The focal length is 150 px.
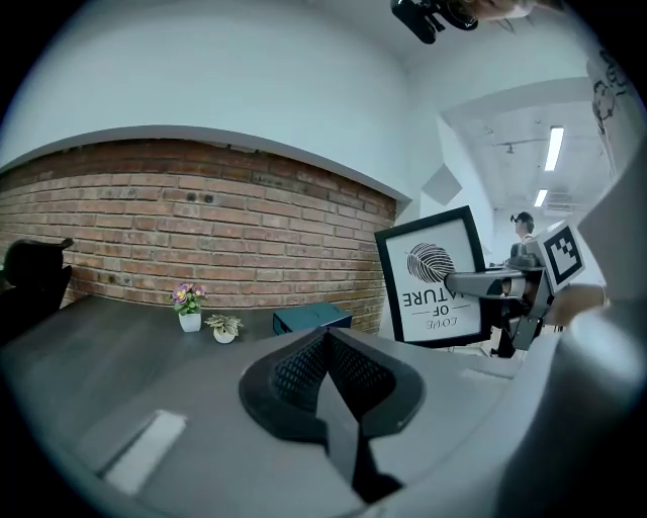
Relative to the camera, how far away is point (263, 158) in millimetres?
558

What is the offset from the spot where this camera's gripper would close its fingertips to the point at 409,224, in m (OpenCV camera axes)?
(0.118, -0.101, 0.098)

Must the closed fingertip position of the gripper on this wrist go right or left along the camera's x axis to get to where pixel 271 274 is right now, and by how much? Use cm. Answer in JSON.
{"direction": "left", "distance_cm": 24.0}

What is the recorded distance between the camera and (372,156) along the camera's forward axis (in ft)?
2.189

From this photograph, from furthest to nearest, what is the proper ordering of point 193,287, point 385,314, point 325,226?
point 385,314
point 325,226
point 193,287

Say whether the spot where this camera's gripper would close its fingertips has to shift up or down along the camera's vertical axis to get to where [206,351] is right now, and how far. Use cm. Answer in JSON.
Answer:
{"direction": "down", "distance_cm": 19.6}

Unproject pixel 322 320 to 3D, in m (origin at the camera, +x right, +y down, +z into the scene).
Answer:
(-0.007, 0.205, 0.463)

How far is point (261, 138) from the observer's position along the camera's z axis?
0.432m

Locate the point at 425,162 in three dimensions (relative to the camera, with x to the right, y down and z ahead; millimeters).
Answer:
(635, -596, 782)

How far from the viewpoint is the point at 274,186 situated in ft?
1.966

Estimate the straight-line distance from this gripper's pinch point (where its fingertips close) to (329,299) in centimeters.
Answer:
70.3

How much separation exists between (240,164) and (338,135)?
433mm

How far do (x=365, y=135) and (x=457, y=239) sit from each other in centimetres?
74.1

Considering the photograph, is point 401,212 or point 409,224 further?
point 401,212

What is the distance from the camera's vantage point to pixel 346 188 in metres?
0.768

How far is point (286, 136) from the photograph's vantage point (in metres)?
0.466

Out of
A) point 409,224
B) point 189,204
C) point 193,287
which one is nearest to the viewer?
point 409,224

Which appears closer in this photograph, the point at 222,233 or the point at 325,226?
the point at 222,233

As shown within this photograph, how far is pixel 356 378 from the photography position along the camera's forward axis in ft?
0.245

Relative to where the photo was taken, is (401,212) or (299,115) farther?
(401,212)

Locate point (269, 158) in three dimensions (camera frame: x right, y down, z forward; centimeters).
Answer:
(-24.0, -42.0, 57.0)

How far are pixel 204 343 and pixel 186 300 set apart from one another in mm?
129

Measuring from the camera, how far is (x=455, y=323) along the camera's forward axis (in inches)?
6.89

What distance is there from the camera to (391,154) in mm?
735

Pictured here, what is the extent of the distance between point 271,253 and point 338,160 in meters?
0.484

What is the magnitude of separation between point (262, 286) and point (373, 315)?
0.753 metres

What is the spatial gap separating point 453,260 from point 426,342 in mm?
135
